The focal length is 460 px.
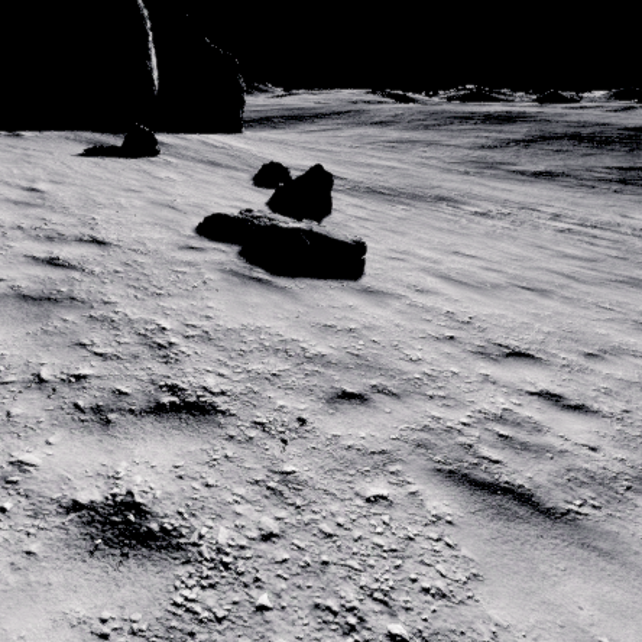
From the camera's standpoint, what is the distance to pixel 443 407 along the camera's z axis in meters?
4.23

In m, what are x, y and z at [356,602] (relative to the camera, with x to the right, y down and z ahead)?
(0.17, 1.35, 2.38)

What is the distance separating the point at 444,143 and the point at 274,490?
153ft

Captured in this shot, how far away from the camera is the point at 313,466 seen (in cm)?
318

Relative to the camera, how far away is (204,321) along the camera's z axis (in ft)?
15.8

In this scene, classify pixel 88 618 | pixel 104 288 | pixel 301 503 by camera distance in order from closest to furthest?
1. pixel 88 618
2. pixel 301 503
3. pixel 104 288

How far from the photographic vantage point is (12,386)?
3.29m

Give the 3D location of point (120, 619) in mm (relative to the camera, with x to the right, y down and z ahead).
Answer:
(-854, 1258, 2089)

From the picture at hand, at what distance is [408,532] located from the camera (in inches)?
112

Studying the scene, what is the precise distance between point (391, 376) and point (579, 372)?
2.71 m

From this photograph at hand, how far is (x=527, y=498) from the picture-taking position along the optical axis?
10.9 ft

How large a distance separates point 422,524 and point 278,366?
1877 mm

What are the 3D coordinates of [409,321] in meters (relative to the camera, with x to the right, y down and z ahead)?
(1.16, -0.02, 6.10)

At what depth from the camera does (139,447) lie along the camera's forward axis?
301 cm

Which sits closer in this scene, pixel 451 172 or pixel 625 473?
pixel 625 473

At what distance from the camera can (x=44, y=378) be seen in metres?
3.45

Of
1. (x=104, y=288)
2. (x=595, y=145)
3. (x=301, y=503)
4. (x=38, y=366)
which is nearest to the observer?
(x=301, y=503)

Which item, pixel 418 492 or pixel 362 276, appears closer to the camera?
pixel 418 492

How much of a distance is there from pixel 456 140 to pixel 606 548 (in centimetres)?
4863

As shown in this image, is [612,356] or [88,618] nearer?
[88,618]

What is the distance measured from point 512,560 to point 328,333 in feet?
9.39

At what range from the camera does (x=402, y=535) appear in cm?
281

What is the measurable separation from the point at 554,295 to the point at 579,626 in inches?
301
